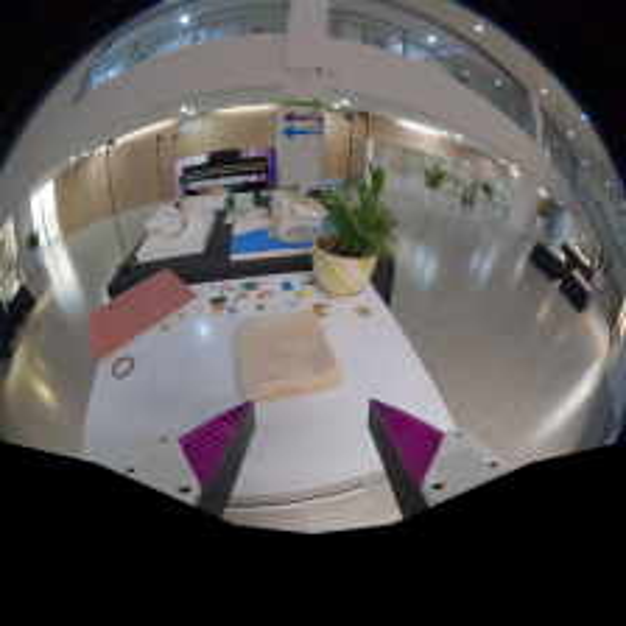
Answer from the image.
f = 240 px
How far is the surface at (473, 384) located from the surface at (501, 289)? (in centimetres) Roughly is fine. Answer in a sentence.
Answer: The real-world distance between the surface at (473, 384) and the surface at (501, 289) is approximately 183 cm.
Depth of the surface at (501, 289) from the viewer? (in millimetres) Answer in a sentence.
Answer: The estimated depth of the surface at (501, 289) from the camera is 2442 mm.
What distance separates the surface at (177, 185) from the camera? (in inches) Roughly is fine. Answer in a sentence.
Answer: Seen from the camera, the surface at (177, 185) lies at a depth of 171 in.
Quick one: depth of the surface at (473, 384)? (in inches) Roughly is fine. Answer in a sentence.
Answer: The camera is separated from the surface at (473, 384) by 56 in.
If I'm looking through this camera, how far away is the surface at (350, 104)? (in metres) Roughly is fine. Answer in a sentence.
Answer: The distance from the camera to the surface at (350, 104) is 3.32 m.
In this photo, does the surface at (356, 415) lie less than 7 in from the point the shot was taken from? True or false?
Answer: false
